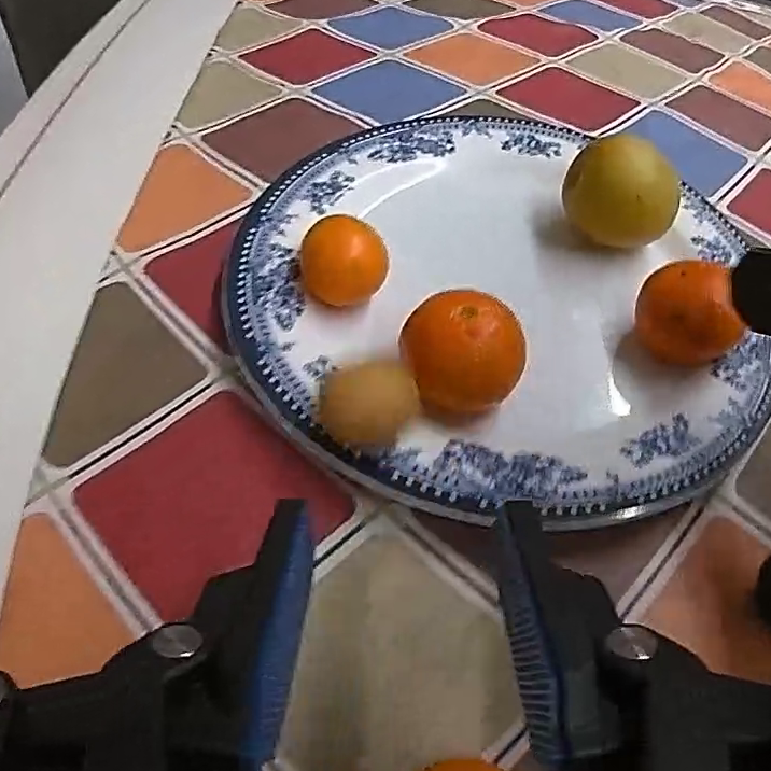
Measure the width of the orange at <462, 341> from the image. 0.036 meters
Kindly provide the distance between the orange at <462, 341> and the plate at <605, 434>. 0.058 meters
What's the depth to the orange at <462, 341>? 0.197 meters
